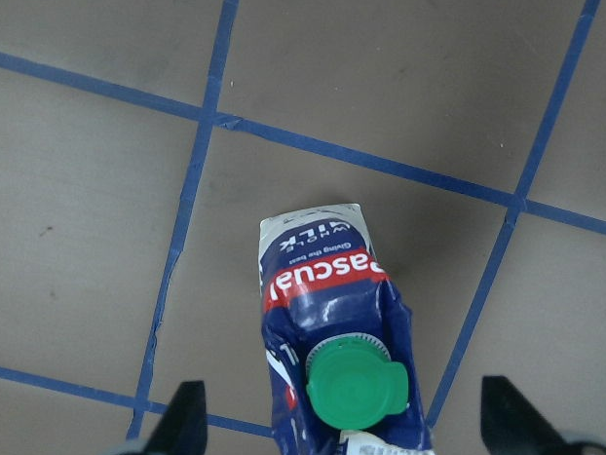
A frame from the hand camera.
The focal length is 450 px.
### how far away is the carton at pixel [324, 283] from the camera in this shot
roughly 17.2 centimeters

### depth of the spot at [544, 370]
roughly 37.2 centimeters

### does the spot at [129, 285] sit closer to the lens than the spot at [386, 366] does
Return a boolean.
false

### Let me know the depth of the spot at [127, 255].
roughly 33.8 centimeters

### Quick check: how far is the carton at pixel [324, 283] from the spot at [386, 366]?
roughly 3.7 centimeters

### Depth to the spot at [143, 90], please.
roughly 31.0 centimeters

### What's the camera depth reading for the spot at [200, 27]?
roughly 30.1 centimeters

